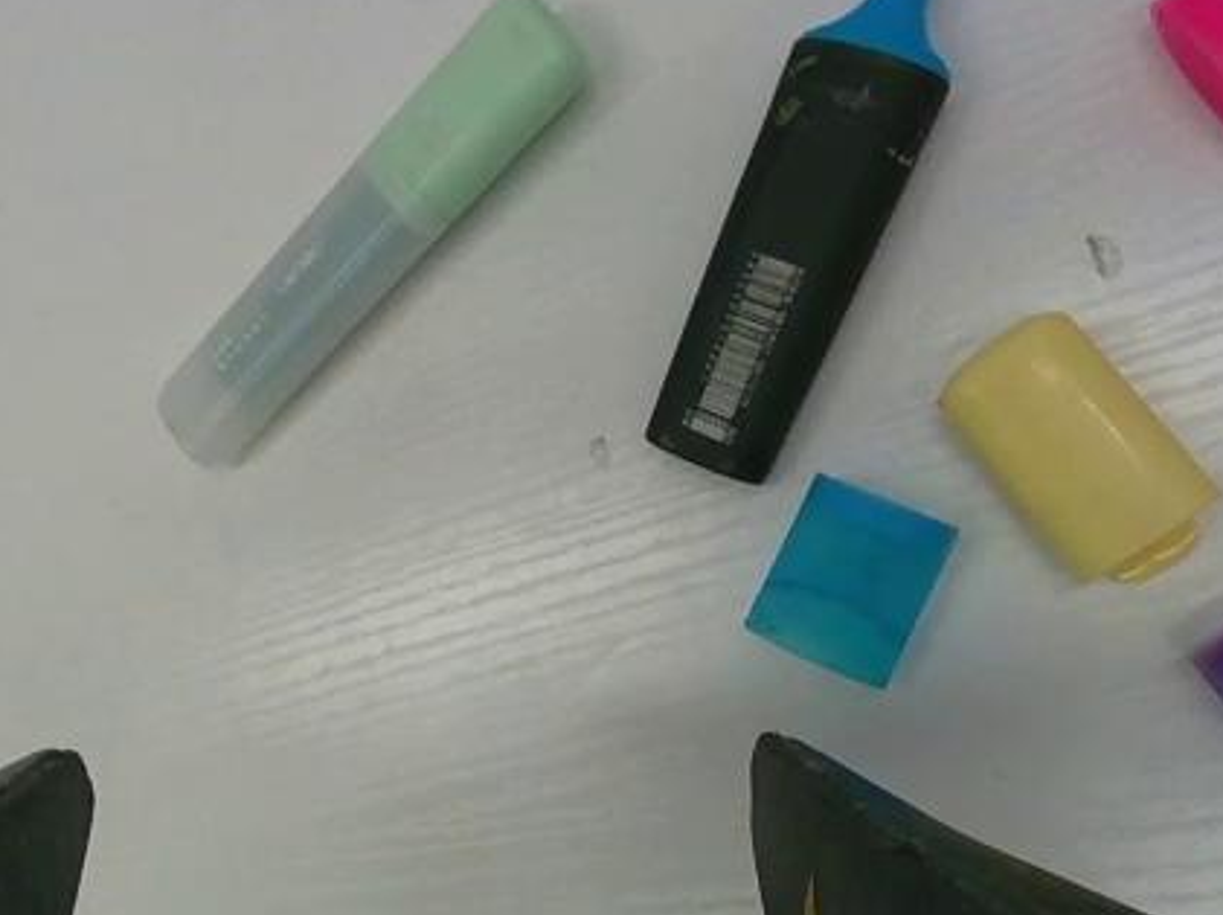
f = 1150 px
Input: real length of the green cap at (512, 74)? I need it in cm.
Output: 4.5
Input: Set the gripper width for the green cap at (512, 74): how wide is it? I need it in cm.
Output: 2.3
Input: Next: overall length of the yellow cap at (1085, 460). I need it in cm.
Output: 4.5
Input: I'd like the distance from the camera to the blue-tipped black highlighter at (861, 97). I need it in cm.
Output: 18.8
